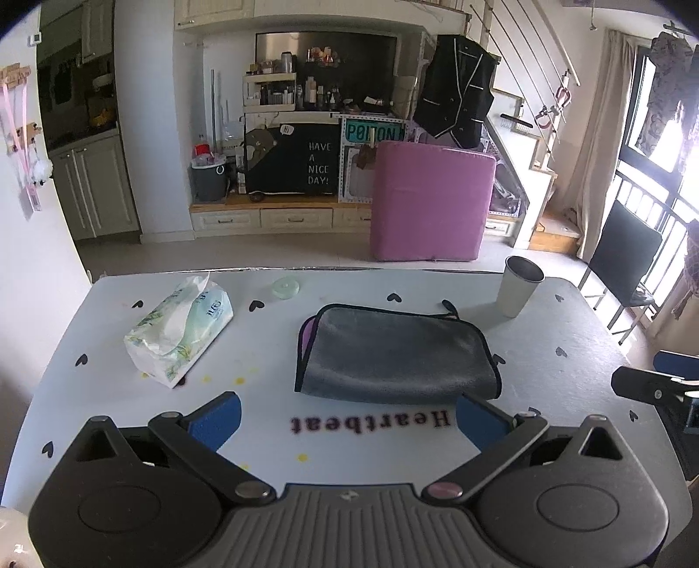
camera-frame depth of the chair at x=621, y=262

Depth: 130.8 cm.

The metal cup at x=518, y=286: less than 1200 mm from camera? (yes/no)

Yes

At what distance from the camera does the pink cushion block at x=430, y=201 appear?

Close to 182.9 cm.

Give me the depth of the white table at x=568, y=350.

It's 55.1 cm away.

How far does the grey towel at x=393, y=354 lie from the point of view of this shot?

50.9 cm or so.

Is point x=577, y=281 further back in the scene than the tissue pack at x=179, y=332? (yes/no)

Yes

